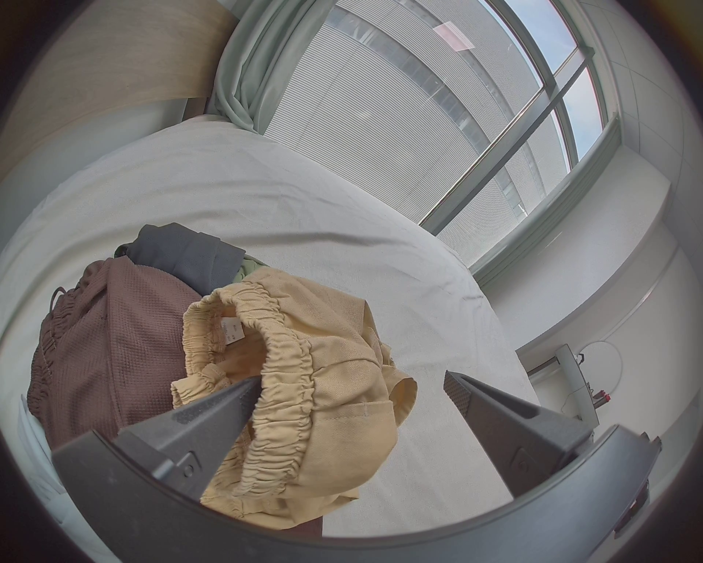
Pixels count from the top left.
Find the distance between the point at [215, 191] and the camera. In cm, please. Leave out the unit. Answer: 32.2
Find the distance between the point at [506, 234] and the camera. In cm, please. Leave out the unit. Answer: 147.7
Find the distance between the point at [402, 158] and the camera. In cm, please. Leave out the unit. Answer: 104.6
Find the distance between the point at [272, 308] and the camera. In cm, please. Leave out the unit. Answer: 10.9
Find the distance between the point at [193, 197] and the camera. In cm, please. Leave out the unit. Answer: 27.6
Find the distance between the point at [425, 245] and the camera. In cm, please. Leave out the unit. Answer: 99.4
